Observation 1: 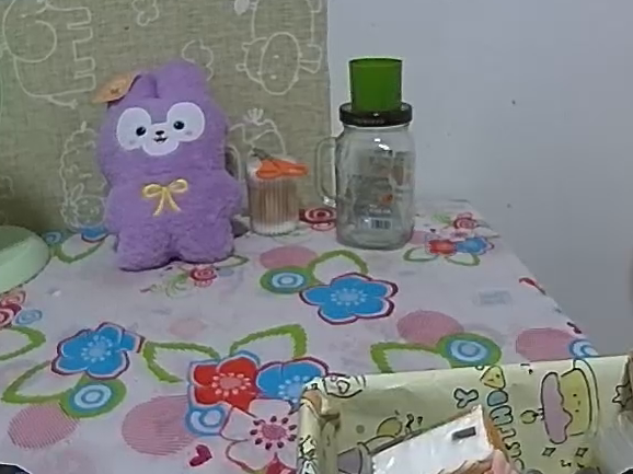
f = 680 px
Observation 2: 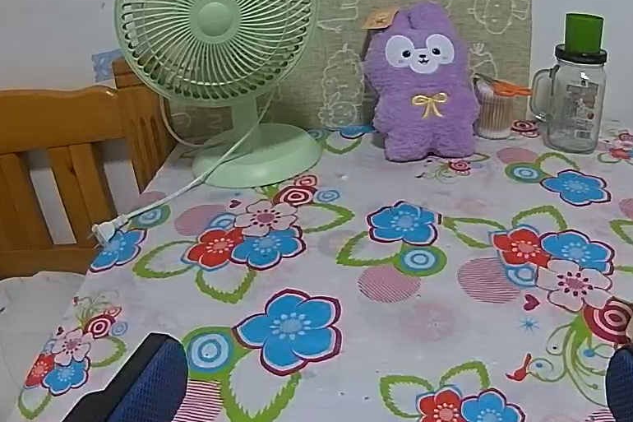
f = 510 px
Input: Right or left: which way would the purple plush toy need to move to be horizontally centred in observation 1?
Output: right
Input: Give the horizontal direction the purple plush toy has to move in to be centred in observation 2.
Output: left
